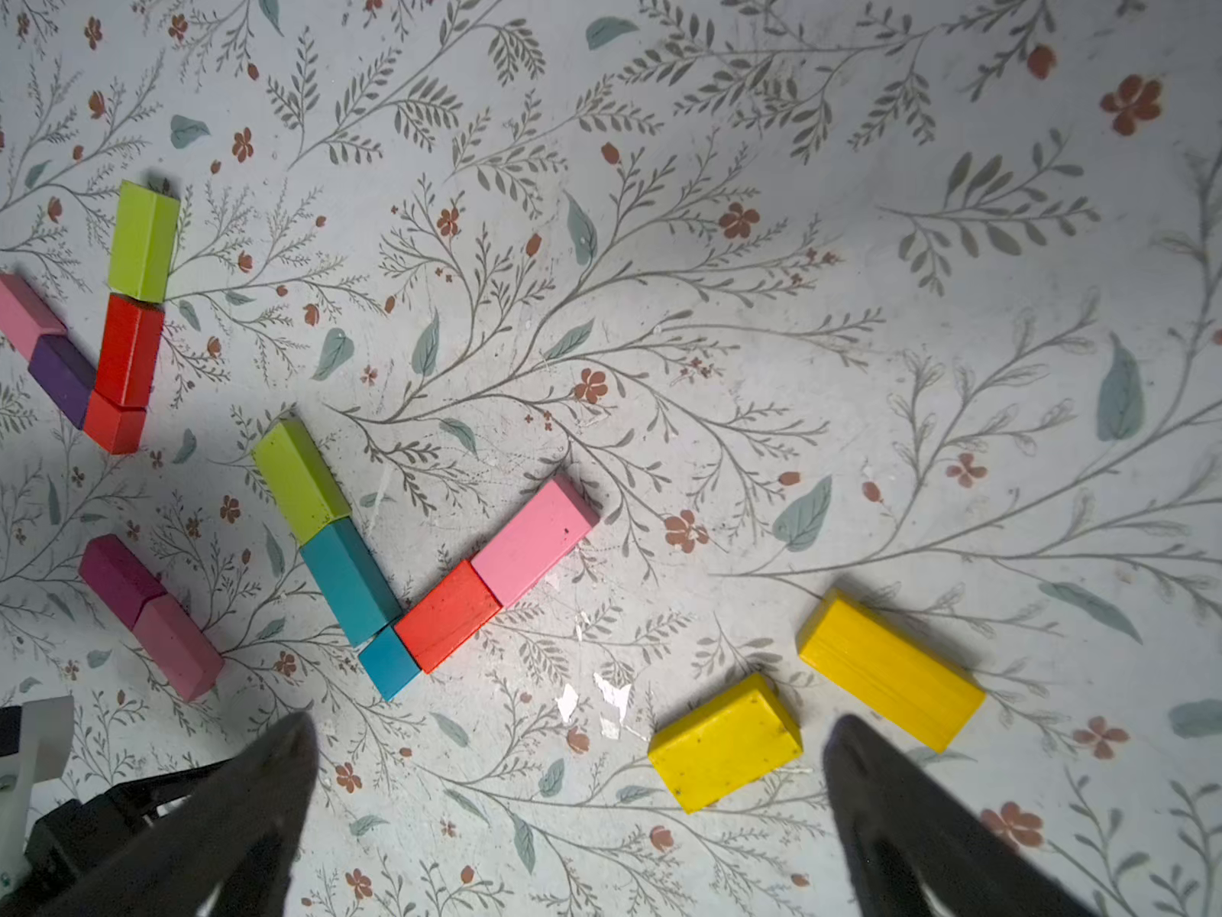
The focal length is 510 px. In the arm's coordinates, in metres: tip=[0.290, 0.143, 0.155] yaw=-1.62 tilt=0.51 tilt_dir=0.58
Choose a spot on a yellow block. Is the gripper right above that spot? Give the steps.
Yellow block: pixel (726, 743)
Where the gripper would land: (680, 549)
Gap right in the picture ~ 0.023 m
Gap up in the picture ~ -0.074 m
Picture right, in the arm's axes = (cos(yaw), sin(yaw)) = (cos(-1.62), sin(-1.62)) = (-0.049, -0.999)
Picture up, in the arm's axes = (-sin(yaw), cos(yaw)) = (0.999, -0.049)
Move = gap right * picture right + gap up * picture up = 0.023 * (-0.049, -0.999) + (-0.074) * (0.999, -0.049) = (-0.075, -0.019) m
Target = tip + move = (0.290, 0.143) + (-0.075, -0.019) = (0.215, 0.124) m
Length of the move = sqrt((-0.075)**2 + (-0.019)**2) = 0.077 m
Lined up (within 0.02 m)? 0.077 >= 0.02, so no
